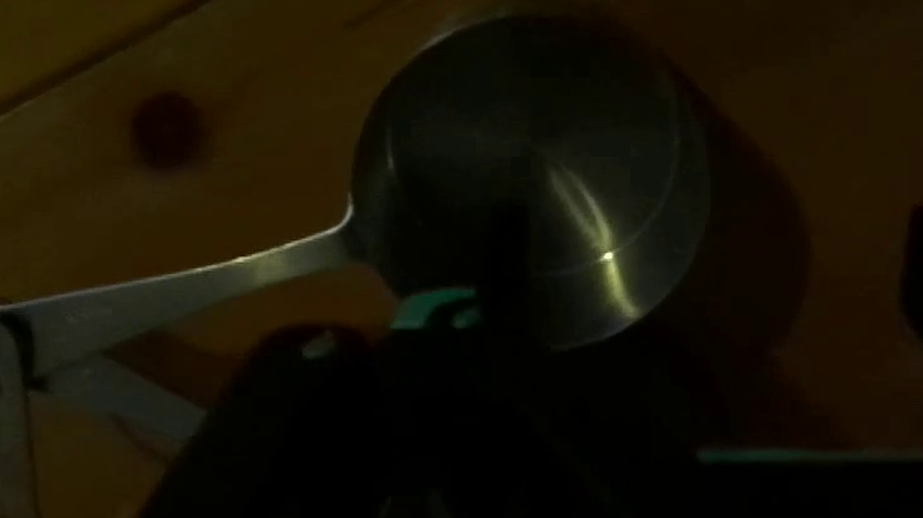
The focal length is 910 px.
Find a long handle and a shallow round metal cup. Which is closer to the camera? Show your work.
Long handle: pixel (82, 321), depth ≈ 21.2 cm
Shallow round metal cup: pixel (531, 174), depth ≈ 17.7 cm
Comparison: 17.7 < 21.2
Answer: shallow round metal cup
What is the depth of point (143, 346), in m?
0.222
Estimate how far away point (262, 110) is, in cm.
20.6
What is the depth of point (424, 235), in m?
0.176
